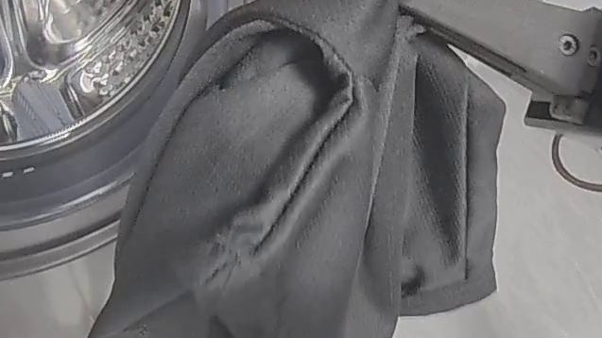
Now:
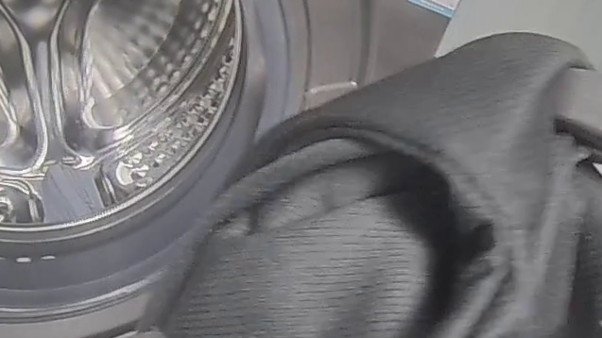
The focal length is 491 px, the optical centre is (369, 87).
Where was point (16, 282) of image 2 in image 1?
[6, 194]
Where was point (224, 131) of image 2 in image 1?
[176, 43]
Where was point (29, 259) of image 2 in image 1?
[12, 173]
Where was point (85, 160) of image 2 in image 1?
[50, 73]
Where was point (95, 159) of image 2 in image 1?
[59, 70]
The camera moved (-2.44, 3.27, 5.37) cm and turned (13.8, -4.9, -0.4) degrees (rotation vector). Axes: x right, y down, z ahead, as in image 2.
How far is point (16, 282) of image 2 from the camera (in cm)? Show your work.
Same point in image 1: (6, 194)
Lens distortion: too large to triangulate
Estimated depth ~ 29.7 cm
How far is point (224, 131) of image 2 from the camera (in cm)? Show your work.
Same point in image 1: (176, 43)
Lens distortion: too large to triangulate
Estimated depth ~ 40.0 cm
